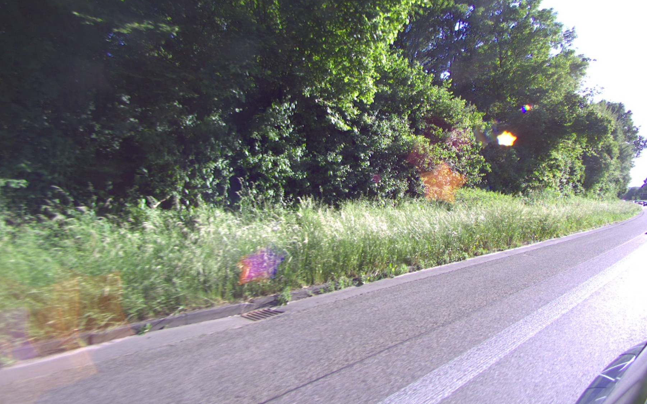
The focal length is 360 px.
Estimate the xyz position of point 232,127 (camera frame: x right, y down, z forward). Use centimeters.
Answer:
(-271, -213, 1063)

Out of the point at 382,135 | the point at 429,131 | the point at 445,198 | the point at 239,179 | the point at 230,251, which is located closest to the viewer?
the point at 230,251

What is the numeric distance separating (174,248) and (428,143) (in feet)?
33.2

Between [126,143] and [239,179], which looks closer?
[126,143]

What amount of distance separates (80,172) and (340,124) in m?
7.07

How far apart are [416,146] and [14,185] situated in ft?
37.2

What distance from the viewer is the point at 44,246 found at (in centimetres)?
559

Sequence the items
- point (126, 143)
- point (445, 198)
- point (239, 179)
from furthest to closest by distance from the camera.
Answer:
point (445, 198)
point (239, 179)
point (126, 143)

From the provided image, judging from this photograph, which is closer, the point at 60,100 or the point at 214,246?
the point at 214,246

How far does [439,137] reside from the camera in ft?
49.7

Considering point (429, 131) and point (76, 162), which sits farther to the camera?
point (429, 131)

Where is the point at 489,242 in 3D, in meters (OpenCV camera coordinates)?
(4.93, 1.16, 10.61)

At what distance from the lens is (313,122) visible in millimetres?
11499

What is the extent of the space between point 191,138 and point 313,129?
434 centimetres

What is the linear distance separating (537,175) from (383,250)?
23.8 m

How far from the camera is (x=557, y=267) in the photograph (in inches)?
320

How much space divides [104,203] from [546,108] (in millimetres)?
27400

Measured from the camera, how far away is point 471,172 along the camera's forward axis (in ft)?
59.9

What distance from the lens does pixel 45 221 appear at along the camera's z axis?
6.74m

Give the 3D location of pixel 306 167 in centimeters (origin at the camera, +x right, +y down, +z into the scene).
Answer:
(-52, -104, 1131)

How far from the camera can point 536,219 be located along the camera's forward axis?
1344cm

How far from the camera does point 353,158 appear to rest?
1222 cm

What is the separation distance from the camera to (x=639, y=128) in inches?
2935
